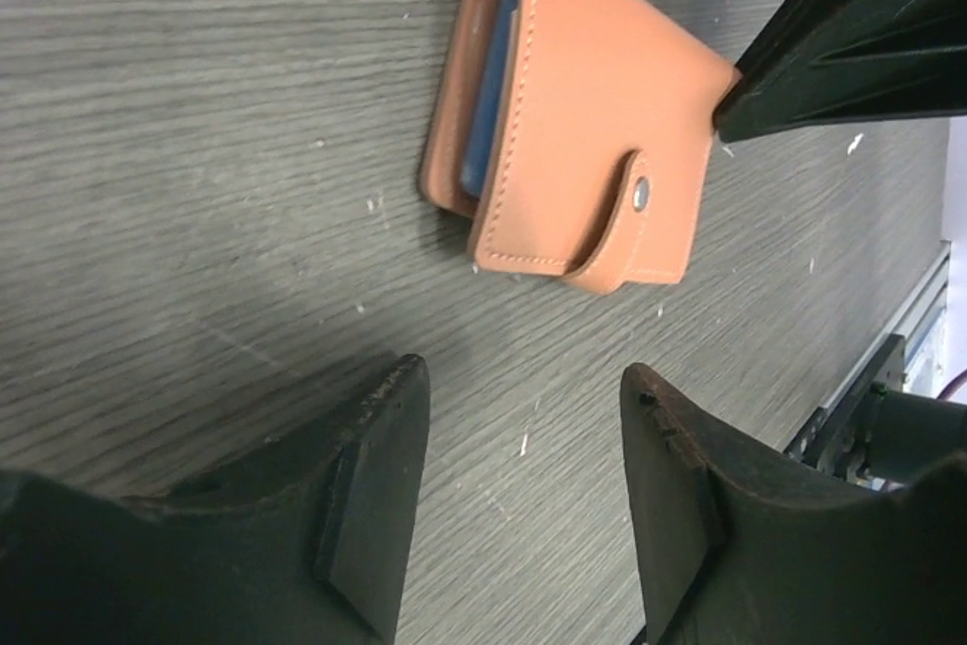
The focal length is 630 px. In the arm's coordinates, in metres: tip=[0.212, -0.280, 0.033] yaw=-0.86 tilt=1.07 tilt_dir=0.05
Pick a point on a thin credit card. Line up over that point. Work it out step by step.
Thin credit card: at (484, 128)
Spot straight below the gripper: (462, 362)
Gap right in the image ≈ -0.004 m
Gap up in the image ≈ 0.058 m
Image right, in the arm's axes = (cos(yaw), sin(yaw)) = (cos(-0.86), sin(-0.86)) = (0.652, -0.758)
Image up, in the arm's axes = (-sin(yaw), cos(yaw)) = (0.758, 0.652)
Move = gap right × image right + gap up × image up = -0.004 × (0.652, -0.758) + 0.058 × (0.758, 0.652) = (0.041, 0.041) m
New position = tip + move = (0.212, -0.280) + (0.041, 0.041) = (0.253, -0.239) m
Distance to move = √(0.041² + 0.041²) = 0.058 m
Lined up before the move (within 0.02 m)? 0.058 ≥ 0.02, so no
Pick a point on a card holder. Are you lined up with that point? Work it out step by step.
Card holder: at (616, 85)
Spot straight below the gripper: (462, 362)
Gap right in the image ≈ 0.034 m
Gap up in the image ≈ 0.072 m
Image right, in the arm's axes = (cos(yaw), sin(yaw)) = (cos(-0.86), sin(-0.86)) = (0.652, -0.758)
Image up, in the arm's axes = (-sin(yaw), cos(yaw)) = (0.758, 0.652)
Move = gap right × image right + gap up × image up = 0.034 × (0.652, -0.758) + 0.072 × (0.758, 0.652) = (0.077, 0.021) m
New position = tip + move = (0.212, -0.280) + (0.077, 0.021) = (0.289, -0.259) m
Distance to move = √(0.077² + 0.021²) = 0.080 m
Lined up (within 0.02 m)? 0.080 ≥ 0.02, so no
